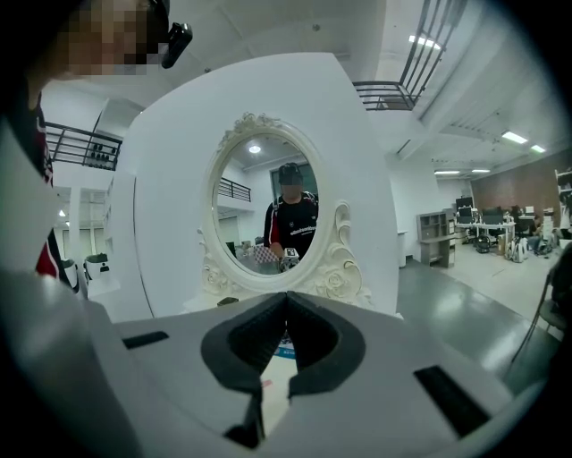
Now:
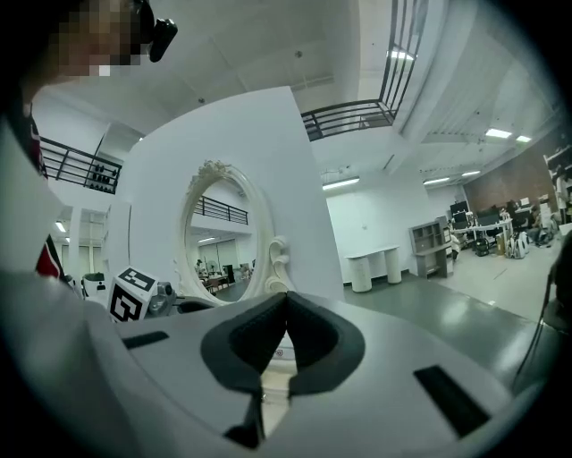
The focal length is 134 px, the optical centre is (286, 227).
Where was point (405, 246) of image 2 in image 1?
[411, 232]
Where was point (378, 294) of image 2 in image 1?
hidden
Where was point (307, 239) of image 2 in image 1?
[369, 204]
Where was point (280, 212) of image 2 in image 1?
[341, 174]
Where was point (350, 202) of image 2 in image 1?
hidden
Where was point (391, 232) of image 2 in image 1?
[399, 216]
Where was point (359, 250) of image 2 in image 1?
hidden
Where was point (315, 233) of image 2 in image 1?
[376, 199]
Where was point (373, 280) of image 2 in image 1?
hidden
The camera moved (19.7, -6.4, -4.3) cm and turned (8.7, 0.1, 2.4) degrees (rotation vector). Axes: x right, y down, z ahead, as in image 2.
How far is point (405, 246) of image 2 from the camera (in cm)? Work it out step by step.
Match in image 1: (411, 232)
Lens distortion: too large to triangulate
Depth ≈ 255.3 cm
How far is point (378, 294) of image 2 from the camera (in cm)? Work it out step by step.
Match in image 1: hidden, so can't triangulate
Depth ≈ 202.4 cm
